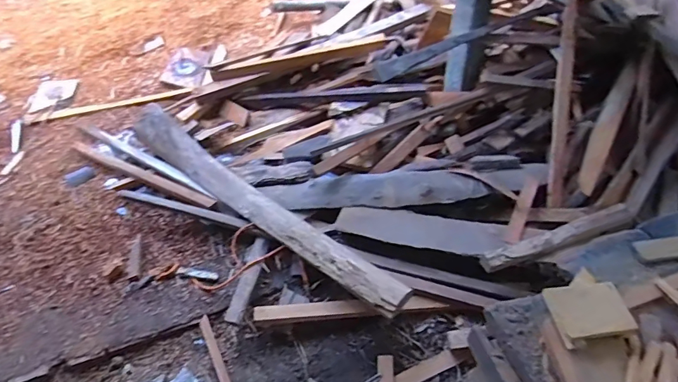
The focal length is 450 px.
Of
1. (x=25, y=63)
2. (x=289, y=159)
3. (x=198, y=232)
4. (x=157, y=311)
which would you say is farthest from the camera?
(x=25, y=63)

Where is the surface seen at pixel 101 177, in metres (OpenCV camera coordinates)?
(-0.999, -0.055, 1.914)

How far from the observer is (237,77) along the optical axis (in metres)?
2.156

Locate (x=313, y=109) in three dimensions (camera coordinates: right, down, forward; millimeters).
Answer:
(-114, -371, 2084)

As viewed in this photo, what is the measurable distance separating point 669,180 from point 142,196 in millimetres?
2001

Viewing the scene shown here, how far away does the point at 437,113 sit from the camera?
6.341ft

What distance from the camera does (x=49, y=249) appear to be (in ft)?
5.600

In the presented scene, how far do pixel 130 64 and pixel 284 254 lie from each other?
4.602 feet

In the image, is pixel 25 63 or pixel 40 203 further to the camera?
pixel 25 63

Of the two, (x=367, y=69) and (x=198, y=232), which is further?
(x=367, y=69)

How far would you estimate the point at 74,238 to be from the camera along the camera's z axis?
174.1cm

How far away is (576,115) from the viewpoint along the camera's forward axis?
1776 mm

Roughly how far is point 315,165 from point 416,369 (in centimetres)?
84.7

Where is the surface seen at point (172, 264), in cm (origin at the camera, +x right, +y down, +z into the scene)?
(-60.2, 26.7, 163.8)

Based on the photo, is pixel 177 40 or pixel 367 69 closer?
pixel 367 69

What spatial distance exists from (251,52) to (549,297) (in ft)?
6.516

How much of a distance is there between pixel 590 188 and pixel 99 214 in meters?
1.853

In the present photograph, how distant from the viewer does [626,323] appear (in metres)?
0.783

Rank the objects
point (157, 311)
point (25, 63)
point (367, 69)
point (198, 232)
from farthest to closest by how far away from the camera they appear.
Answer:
point (25, 63), point (367, 69), point (198, 232), point (157, 311)

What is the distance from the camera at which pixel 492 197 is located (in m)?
1.617

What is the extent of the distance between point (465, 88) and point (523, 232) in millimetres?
775

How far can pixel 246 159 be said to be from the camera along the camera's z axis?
192.7 cm

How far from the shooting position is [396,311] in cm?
135.2
